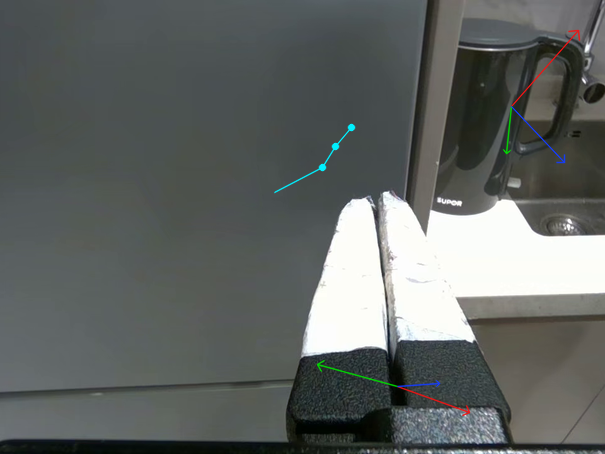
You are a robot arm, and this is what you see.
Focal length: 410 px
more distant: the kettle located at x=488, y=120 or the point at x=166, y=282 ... The kettle located at x=488, y=120.
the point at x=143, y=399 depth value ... 452 mm.
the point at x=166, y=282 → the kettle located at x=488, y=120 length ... 378 mm.
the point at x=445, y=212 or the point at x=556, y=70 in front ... The point at x=445, y=212.
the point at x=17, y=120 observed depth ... 271 mm.
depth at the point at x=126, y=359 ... 411 mm.
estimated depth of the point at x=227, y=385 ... 442 mm.
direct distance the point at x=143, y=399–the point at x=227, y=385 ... 93 mm.
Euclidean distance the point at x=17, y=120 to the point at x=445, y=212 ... 457 mm.
